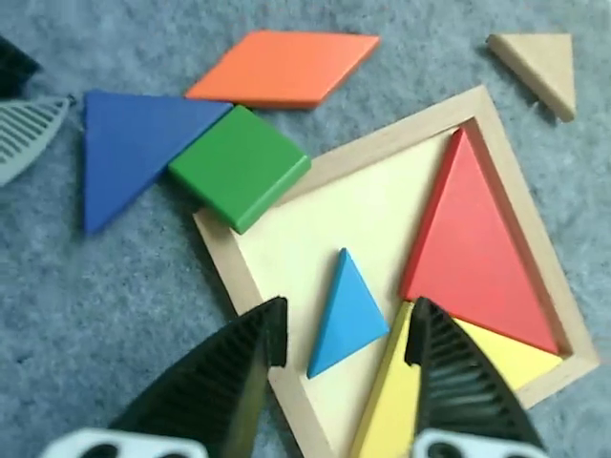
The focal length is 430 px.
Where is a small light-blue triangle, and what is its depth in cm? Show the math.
Position in the image: (346, 315)
Opposite edges: (323, 312), (387, 330)
Size in the image = sqrt((387 - 323)^2 + (330 - 312)^2) = 66 px
Physical size: about 2.5 cm
Depth = focal length * physical size / size in the image = 430 * 2.5 / 66 = 16.3 cm
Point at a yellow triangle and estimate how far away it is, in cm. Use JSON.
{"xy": [519, 360], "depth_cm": 16.6}
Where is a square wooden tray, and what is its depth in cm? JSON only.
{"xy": [381, 145], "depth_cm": 16.0}
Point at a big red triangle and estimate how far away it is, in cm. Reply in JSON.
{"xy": [478, 253], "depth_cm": 16.4}
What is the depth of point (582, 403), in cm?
18.0
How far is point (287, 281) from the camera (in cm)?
15.8
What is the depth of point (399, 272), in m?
0.166
